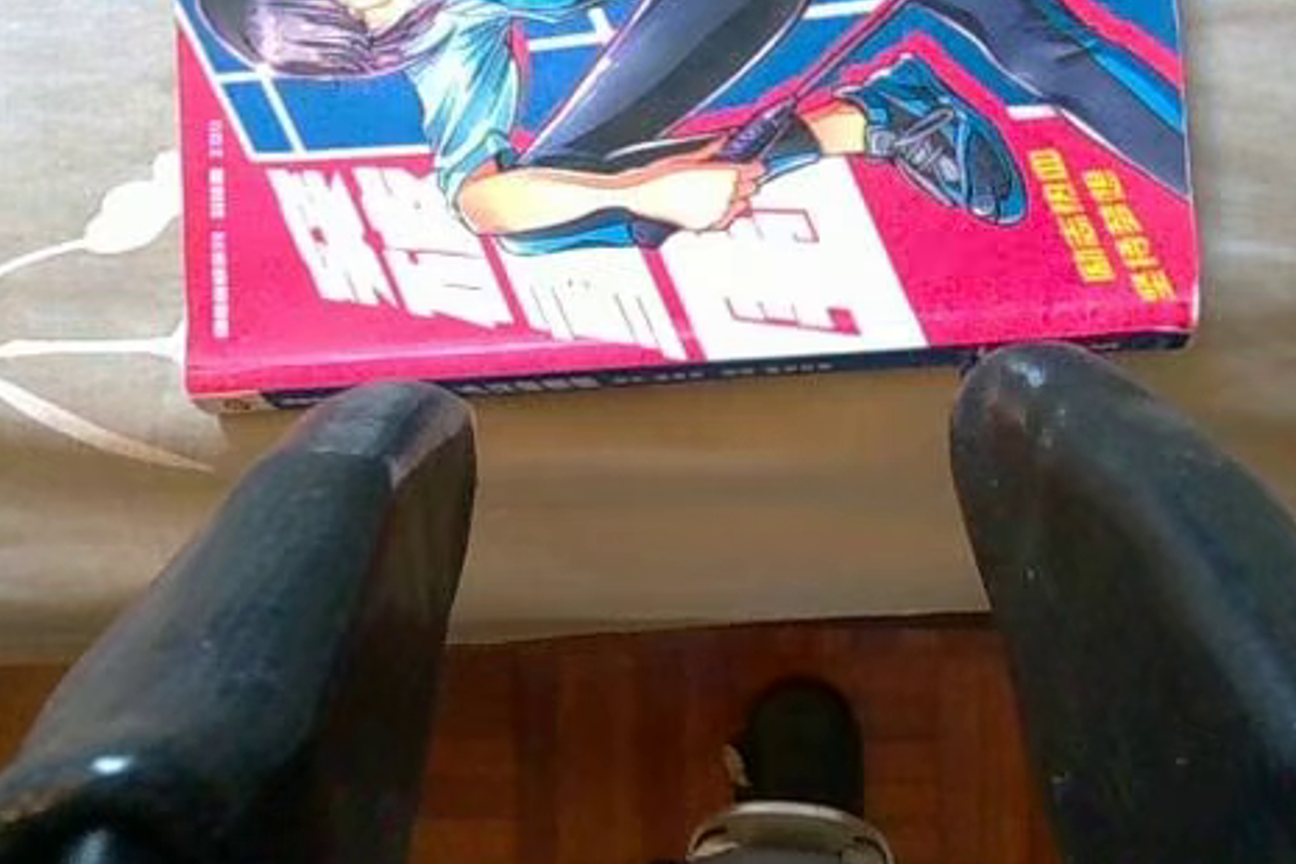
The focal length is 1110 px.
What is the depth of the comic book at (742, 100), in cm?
23.2
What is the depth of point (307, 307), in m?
0.239
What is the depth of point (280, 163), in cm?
24.0
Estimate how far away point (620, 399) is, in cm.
24.1
